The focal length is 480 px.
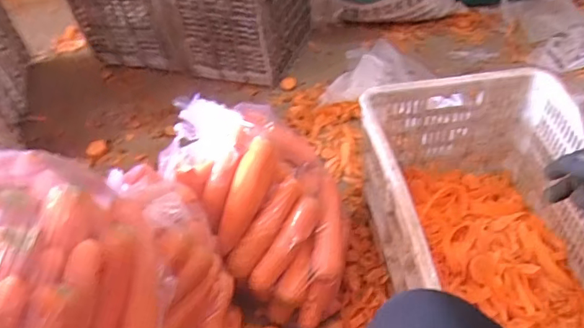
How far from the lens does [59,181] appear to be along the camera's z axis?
0.51 meters

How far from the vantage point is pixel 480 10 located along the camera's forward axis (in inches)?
60.46

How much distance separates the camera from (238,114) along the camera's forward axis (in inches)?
31.17

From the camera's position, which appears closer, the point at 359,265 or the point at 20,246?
the point at 20,246

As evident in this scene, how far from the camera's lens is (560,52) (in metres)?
1.33

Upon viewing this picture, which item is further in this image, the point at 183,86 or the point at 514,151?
the point at 183,86

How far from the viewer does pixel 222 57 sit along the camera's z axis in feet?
4.31

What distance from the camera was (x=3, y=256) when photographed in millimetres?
438

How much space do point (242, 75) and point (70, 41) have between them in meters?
0.64

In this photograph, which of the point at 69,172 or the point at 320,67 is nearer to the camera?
the point at 69,172

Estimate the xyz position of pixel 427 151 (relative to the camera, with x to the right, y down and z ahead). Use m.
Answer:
(0.275, -0.025, 0.945)

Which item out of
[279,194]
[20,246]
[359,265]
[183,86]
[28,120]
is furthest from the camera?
[183,86]

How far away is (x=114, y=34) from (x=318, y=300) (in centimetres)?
100.7

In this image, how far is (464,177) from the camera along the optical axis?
38.00 inches

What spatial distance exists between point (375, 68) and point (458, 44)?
36.3cm

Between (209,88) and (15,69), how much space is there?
494 mm

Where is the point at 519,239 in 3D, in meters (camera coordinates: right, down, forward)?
(0.417, 0.138, 0.828)

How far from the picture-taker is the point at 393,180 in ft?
2.27

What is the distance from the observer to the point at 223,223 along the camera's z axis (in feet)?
2.45

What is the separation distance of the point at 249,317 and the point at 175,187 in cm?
28.7

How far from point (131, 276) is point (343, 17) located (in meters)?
1.16

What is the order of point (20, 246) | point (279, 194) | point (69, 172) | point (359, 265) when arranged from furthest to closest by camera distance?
point (359, 265) → point (279, 194) → point (69, 172) → point (20, 246)

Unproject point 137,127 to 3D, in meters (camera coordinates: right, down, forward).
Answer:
(-0.397, -0.093, 1.284)
